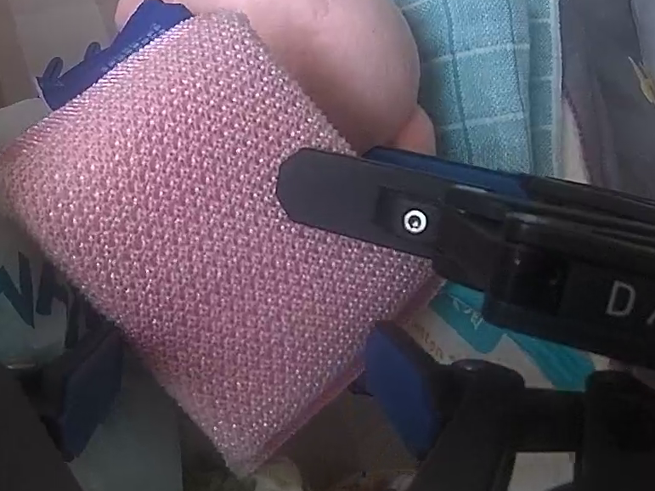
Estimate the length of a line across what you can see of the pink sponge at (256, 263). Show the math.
True size ~ 10.1 cm
Opposite edges: (95, 84), (355, 373)
Size in pixels = sqrt((355 - 95)**2 + (373 - 84)**2) = 389 px
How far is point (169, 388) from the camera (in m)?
0.151
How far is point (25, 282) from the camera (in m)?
0.134
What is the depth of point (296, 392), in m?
0.157
